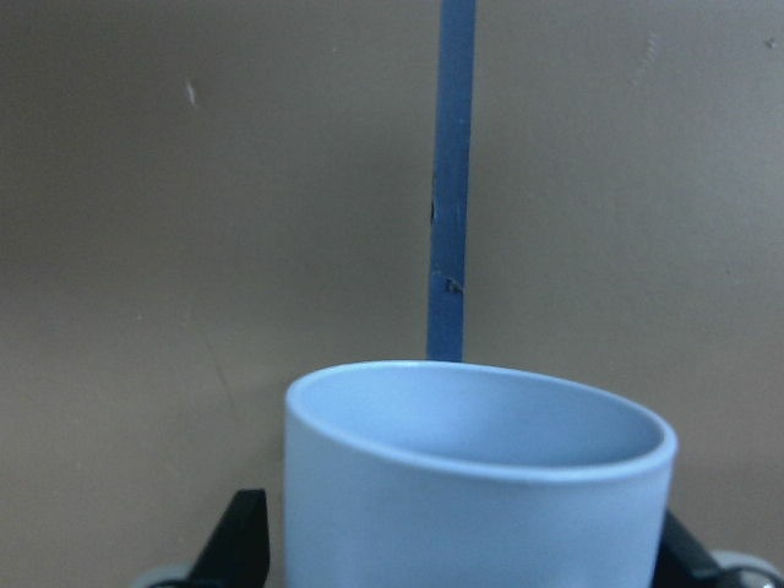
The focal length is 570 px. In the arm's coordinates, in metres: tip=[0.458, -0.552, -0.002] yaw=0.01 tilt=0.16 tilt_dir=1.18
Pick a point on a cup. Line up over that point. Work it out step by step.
Cup: at (439, 474)
Going straight down, the gripper lands at: (436, 499)
Error right in the picture: about -0.005 m
Error up in the picture: about 0.021 m
Picture right, in the arm's axes = (cos(yaw), sin(yaw)) = (cos(0.01), sin(0.01)) = (1.000, 0.010)
Picture up, in the arm's axes = (-sin(yaw), cos(yaw)) = (-0.010, 1.000)
Move = error right * picture right + error up * picture up = -0.005 * (1.000, 0.010) + 0.021 * (-0.010, 1.000) = (-0.005, 0.021) m
Target = tip + move = (0.458, -0.552) + (-0.005, 0.021) = (0.453, -0.531) m
Length of the move = sqrt((-0.005)^2 + 0.021^2) = 0.022 m
Lined up before moving (within 0.02 m)? 0.022 >= 0.02, so no
